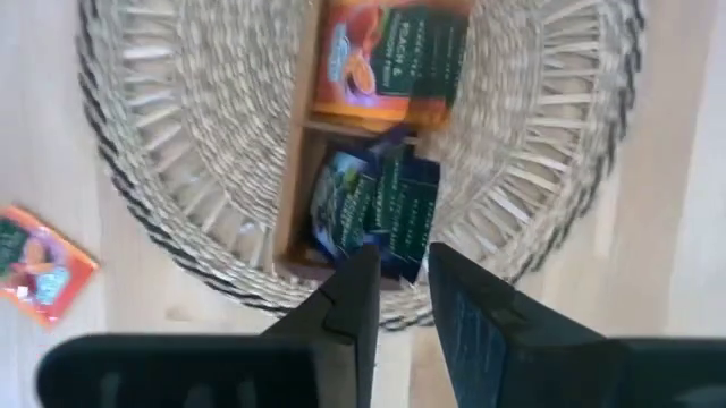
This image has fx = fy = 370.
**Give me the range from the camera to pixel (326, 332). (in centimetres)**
6.0 cm from the camera.

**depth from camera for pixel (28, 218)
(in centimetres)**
Maybe 26.8 cm.

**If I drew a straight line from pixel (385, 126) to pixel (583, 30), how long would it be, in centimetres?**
roughly 16.4 cm

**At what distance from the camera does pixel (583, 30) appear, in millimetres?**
246 mm.

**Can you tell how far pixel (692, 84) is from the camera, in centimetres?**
The camera is 25.2 cm from pixel (692, 84).

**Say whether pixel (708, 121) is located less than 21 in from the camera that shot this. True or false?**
True.

